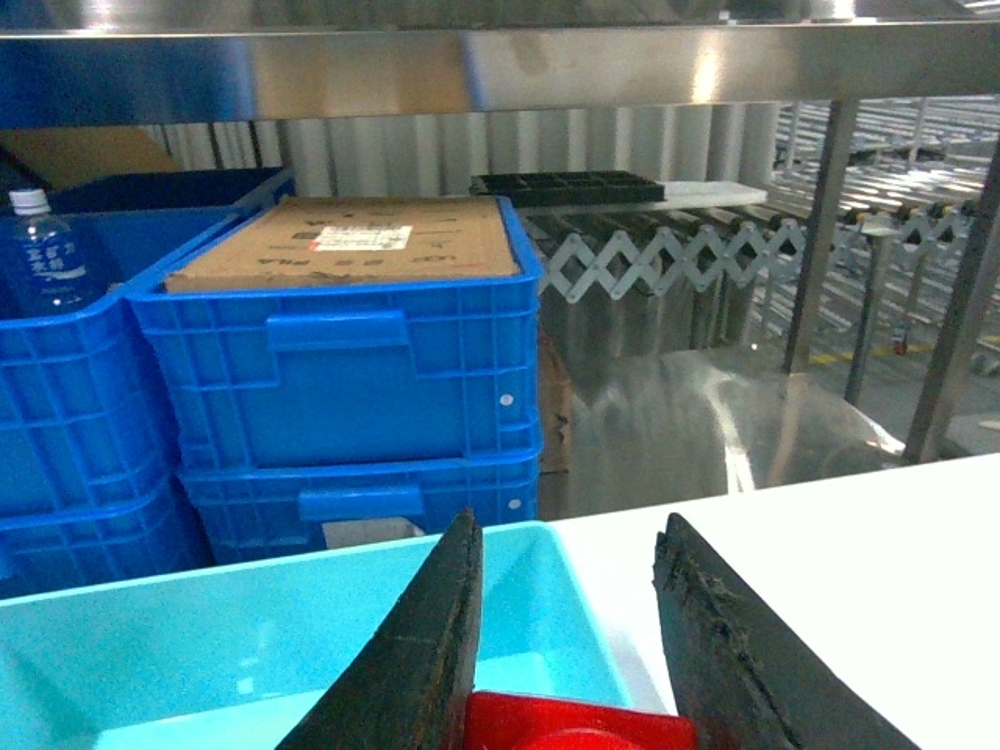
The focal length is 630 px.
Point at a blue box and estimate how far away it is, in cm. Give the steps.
Pixel: (414, 371)
Edge pixels: (176, 408), (535, 318)
Apparent span = √((535 − 176)² + (408 − 318)²) = 370 px
True span ≈ 29.6 cm
Depth = focal length × true span / apparent span = 630 × 29.6 / 370 = 50.4 cm
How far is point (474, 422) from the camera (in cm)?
53.2
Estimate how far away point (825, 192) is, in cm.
111.1
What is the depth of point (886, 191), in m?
1.529
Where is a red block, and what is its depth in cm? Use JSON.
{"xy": [502, 722], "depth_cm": 7.7}
